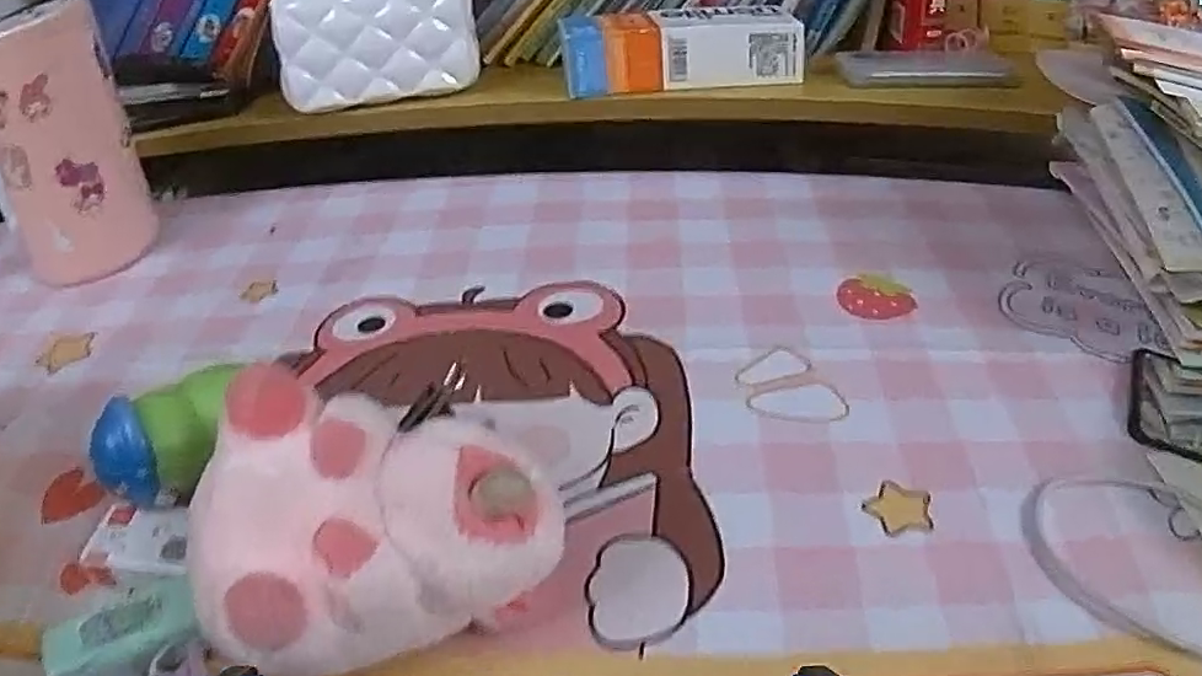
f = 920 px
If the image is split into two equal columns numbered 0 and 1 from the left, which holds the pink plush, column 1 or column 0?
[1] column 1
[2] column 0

2

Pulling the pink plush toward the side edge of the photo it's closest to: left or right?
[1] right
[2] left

2

